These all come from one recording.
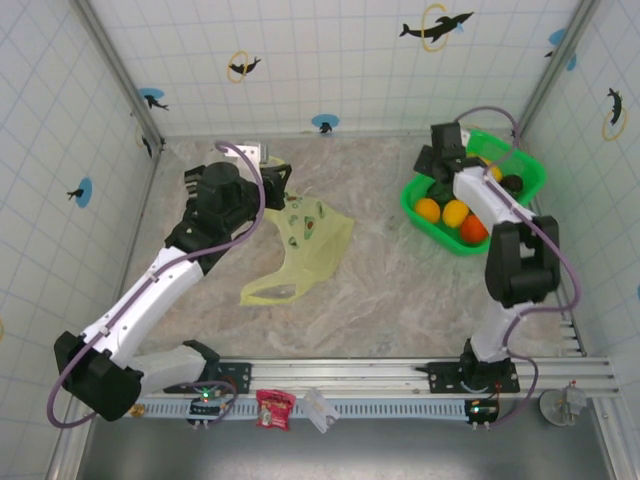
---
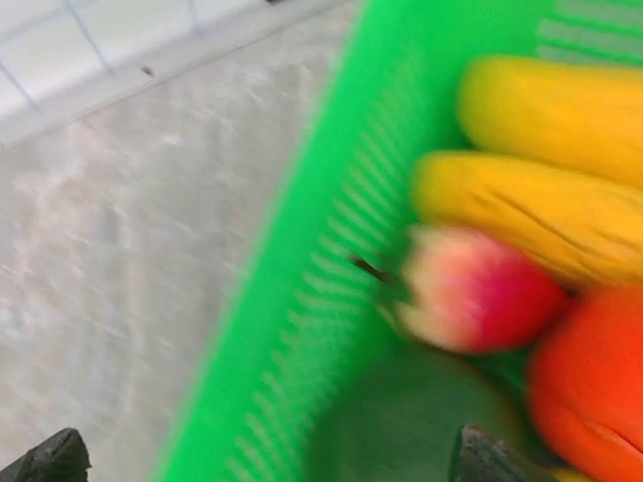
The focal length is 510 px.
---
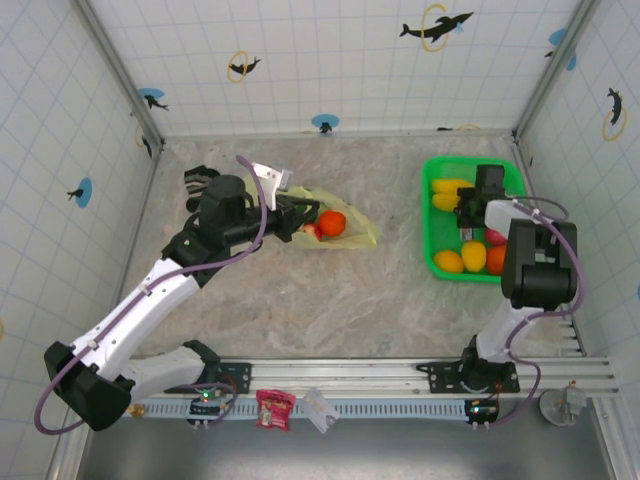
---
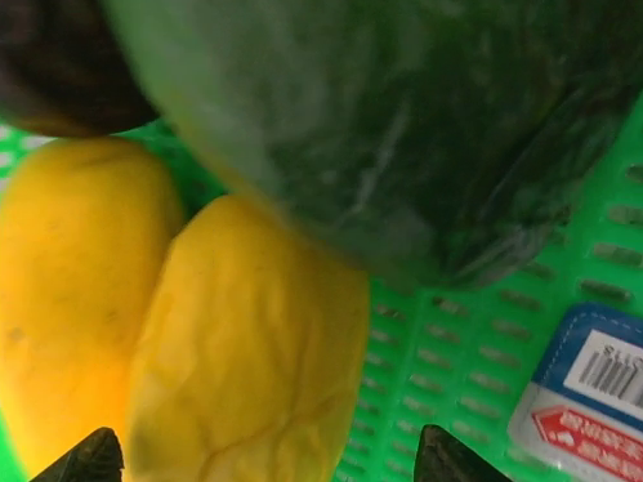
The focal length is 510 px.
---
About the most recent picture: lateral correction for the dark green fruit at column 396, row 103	Right: 12 mm
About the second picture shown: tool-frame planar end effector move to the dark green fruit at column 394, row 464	Right: 42 mm, down: 56 mm
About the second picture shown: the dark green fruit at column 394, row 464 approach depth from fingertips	51 mm
